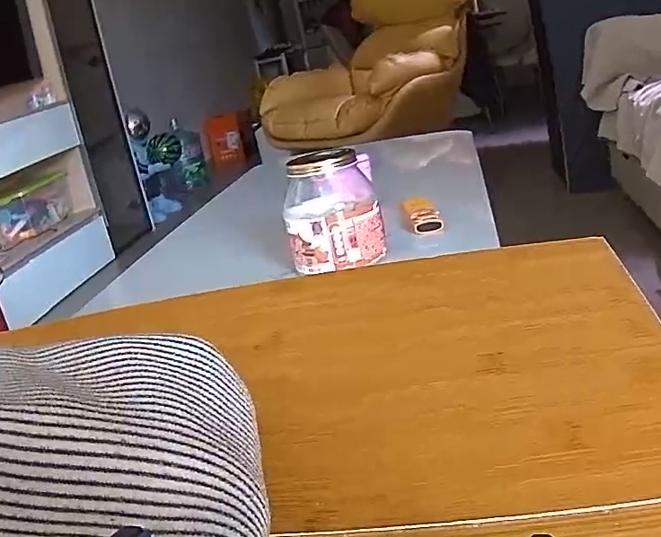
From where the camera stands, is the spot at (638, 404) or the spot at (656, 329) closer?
The spot at (638, 404)
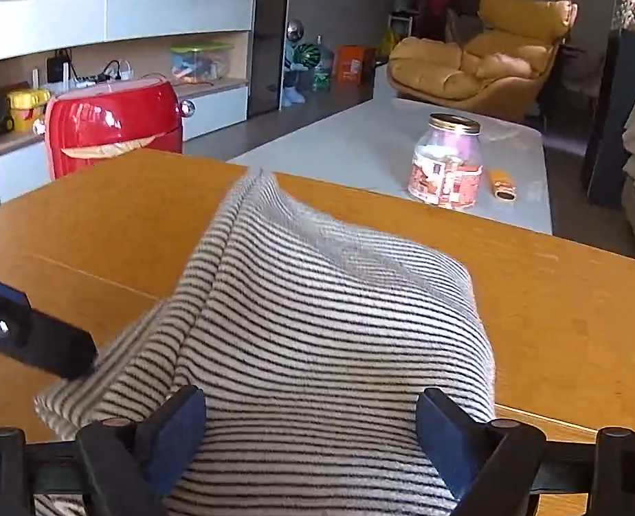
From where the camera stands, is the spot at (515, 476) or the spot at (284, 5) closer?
The spot at (515, 476)
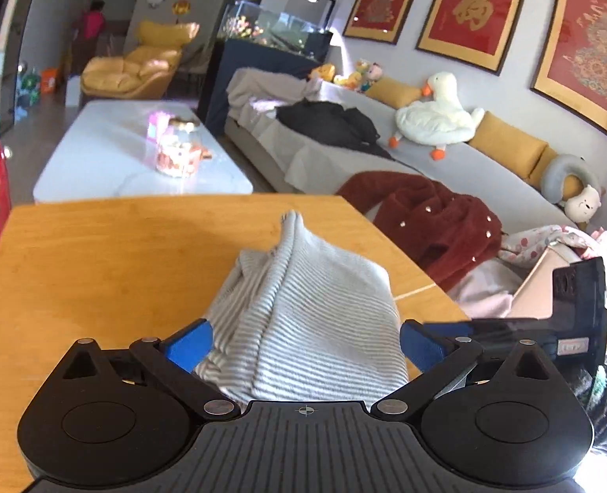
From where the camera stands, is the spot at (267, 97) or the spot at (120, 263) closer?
The spot at (120, 263)
